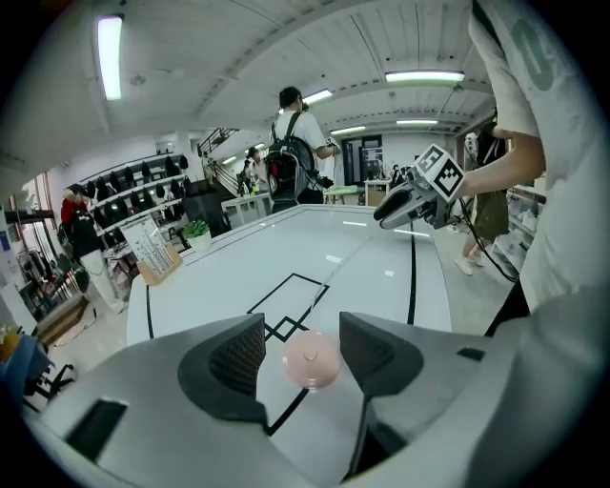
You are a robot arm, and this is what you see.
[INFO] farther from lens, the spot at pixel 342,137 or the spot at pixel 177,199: the spot at pixel 342,137
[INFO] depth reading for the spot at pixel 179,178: 1.99 metres
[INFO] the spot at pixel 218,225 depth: 1.70 metres
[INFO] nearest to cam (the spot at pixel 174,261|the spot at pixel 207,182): the spot at pixel 174,261
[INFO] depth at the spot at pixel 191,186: 1.42 metres
